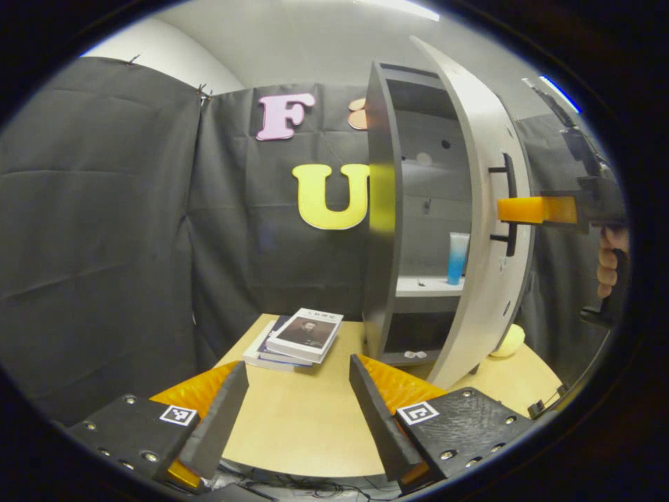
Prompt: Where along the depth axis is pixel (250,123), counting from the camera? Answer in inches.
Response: Roughly 35.8 in from the viewpoint.

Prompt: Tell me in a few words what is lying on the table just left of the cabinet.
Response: A stack of books

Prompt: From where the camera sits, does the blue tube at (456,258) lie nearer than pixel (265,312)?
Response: Yep

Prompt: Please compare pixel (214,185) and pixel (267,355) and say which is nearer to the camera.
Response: Pixel (267,355) is nearer.

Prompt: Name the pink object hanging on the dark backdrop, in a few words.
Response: A letter F

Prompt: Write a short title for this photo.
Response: Robot grippers at an open cabinet

